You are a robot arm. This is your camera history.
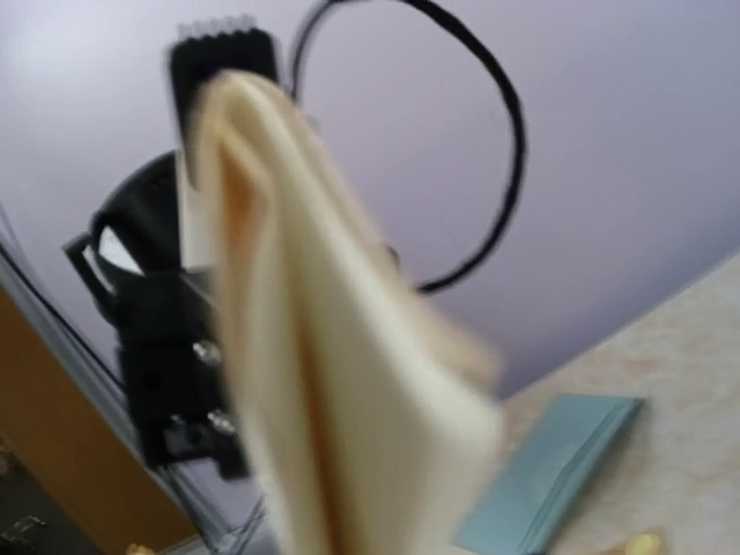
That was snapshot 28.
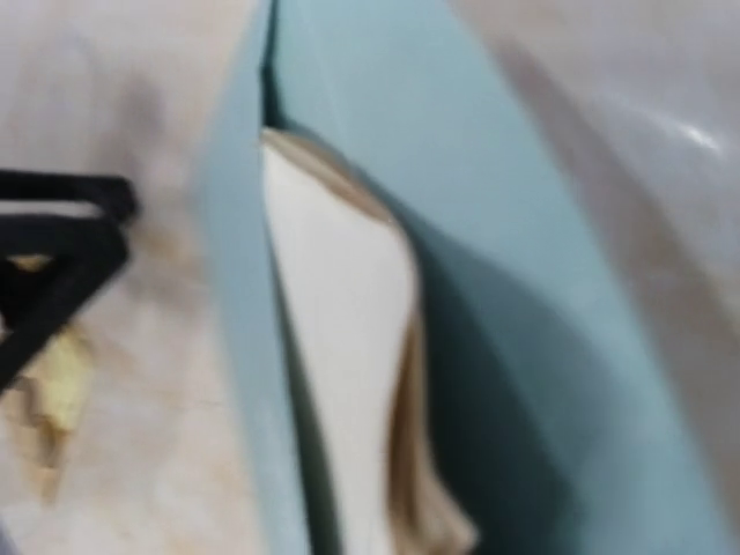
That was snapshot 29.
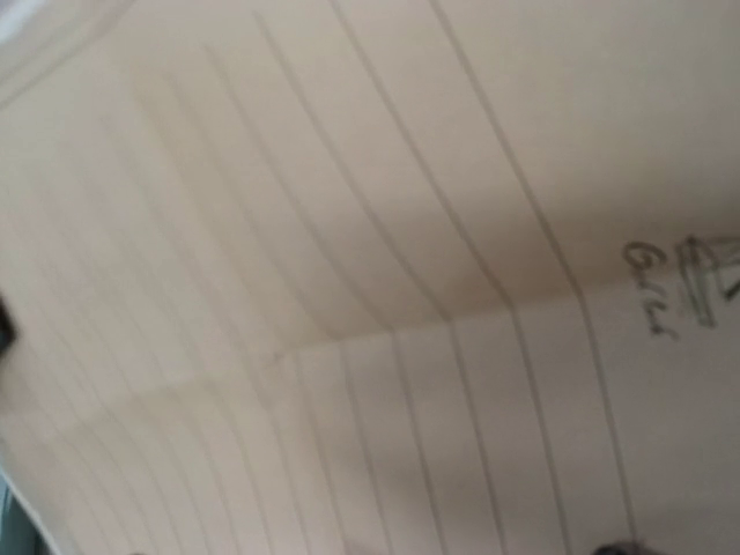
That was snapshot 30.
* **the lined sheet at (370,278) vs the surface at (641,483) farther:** lined sheet at (370,278)
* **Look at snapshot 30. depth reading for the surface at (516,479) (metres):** 0.103
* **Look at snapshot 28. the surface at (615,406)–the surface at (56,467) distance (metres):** 1.439
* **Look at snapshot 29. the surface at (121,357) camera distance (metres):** 0.226
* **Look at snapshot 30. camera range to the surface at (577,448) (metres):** 0.098
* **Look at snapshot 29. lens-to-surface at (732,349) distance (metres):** 0.097
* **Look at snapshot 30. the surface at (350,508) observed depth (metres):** 0.124
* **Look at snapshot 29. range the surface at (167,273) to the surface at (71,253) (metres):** 0.052
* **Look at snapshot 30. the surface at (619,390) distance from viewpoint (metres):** 0.094
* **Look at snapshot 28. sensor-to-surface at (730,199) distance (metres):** 0.709
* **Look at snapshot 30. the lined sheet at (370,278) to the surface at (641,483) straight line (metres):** 0.063
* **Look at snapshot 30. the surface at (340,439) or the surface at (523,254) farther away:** surface at (340,439)
